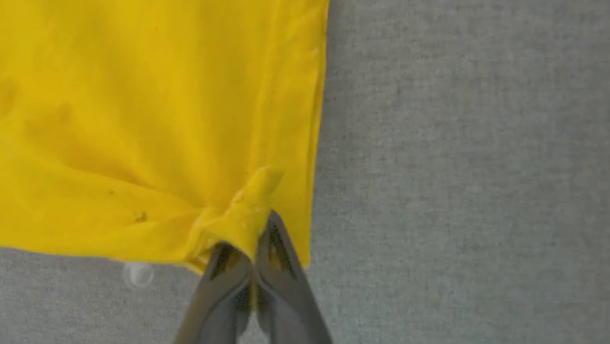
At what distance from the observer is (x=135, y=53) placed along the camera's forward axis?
13.3cm

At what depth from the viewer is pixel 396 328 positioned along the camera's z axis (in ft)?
0.47

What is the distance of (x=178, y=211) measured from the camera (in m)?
0.13

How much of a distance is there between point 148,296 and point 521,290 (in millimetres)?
138

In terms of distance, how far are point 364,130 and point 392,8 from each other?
3.9 cm

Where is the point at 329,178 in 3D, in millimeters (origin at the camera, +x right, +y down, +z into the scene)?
(8, 2, 136)

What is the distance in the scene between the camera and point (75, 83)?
13.4 cm

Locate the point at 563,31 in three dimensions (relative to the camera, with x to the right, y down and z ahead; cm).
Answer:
(7.7, -4.2, 12.3)

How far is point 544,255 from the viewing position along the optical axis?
0.435ft

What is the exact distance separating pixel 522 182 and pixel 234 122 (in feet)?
0.31

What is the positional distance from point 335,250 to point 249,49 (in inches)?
3.01

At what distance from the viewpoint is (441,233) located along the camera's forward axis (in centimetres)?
13.5

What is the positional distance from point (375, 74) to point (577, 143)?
64 millimetres

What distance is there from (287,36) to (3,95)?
0.12 meters

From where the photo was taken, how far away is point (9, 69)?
0.450ft

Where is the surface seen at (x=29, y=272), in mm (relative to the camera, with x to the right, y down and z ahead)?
(-125, 46, 159)

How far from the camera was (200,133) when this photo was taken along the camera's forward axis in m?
0.13

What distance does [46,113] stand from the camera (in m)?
0.14
